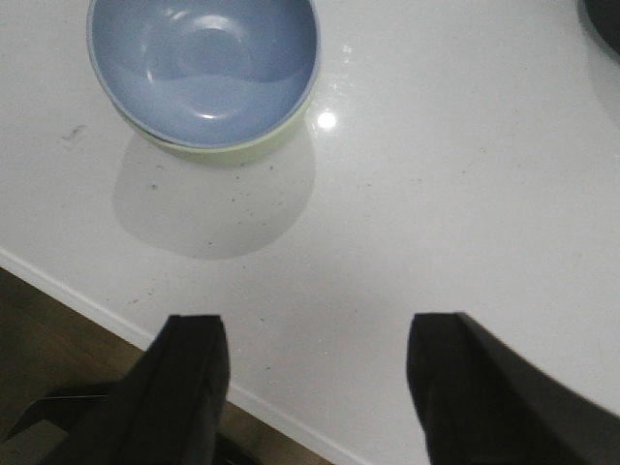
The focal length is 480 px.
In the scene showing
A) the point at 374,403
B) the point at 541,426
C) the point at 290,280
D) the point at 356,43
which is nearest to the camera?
the point at 541,426

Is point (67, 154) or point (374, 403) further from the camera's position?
point (67, 154)

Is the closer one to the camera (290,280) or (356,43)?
(290,280)

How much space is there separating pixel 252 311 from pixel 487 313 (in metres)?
0.147

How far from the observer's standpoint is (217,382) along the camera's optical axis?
0.102 m

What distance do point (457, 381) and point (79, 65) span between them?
37.1 cm

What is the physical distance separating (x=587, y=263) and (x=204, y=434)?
0.300 metres

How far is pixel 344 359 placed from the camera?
11.37 inches

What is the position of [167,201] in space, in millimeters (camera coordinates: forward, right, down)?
(325, -95, -14)

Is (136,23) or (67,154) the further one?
(67,154)

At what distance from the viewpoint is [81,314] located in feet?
0.979

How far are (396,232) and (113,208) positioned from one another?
190 mm

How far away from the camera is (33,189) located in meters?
0.326

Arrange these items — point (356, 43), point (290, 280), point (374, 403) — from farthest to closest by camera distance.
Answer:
point (356, 43) > point (290, 280) > point (374, 403)

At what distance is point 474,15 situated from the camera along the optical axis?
1.269ft

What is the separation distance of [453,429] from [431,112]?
30.2 cm

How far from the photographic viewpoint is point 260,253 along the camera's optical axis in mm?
312

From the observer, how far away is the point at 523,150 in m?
0.342

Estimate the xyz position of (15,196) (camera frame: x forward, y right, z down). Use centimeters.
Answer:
(32.4, -19.6, -1.7)

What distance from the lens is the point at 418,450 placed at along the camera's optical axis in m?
0.271

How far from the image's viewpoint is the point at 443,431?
8.6 cm

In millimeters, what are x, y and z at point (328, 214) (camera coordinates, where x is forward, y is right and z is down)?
(323, 15, -5)

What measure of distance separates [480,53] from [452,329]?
0.328m
